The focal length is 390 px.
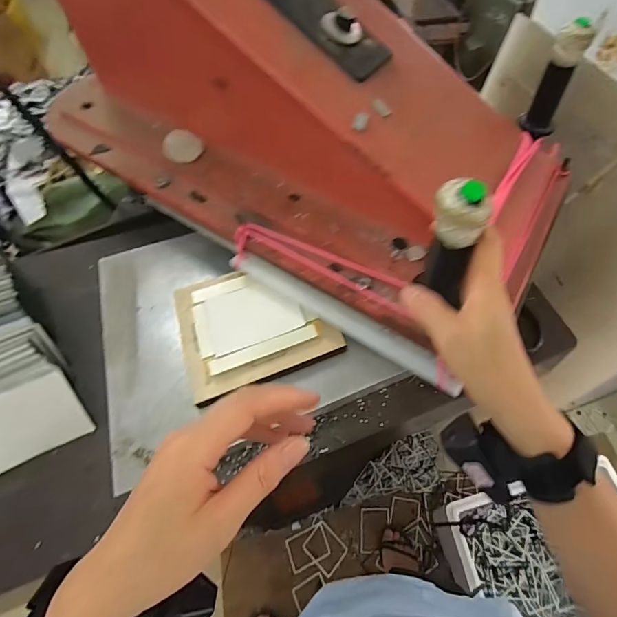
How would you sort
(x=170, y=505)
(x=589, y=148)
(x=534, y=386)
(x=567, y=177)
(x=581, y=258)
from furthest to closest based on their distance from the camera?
(x=581, y=258) > (x=589, y=148) > (x=567, y=177) > (x=534, y=386) > (x=170, y=505)

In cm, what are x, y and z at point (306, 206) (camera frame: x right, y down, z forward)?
(0.1, -12.7, 47.1)

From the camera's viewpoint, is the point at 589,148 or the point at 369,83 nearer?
the point at 369,83

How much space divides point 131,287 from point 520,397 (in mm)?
494

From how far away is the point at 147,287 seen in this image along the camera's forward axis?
0.564 m

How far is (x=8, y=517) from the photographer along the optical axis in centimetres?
47.2

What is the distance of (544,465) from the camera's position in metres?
0.253

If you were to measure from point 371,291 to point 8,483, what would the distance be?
1.399 feet

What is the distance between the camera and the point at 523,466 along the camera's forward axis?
0.264m

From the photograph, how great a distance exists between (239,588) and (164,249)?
985 mm

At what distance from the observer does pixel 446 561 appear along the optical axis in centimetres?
113.0

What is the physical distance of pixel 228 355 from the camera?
0.476 m

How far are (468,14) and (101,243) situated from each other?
115.3 cm

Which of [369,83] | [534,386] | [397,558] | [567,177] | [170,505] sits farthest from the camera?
[397,558]

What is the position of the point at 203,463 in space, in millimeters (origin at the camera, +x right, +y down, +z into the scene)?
(-54, 81, 234)

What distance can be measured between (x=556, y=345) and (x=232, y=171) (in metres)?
0.492

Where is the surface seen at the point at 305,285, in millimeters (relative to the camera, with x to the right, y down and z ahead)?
(1, -31, 470)

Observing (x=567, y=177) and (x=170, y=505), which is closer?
(x=170, y=505)

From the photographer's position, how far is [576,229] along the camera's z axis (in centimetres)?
62.5

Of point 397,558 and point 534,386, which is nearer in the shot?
point 534,386

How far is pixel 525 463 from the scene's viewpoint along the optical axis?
0.864 ft

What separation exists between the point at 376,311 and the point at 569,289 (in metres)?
0.505

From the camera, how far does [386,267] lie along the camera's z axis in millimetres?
422
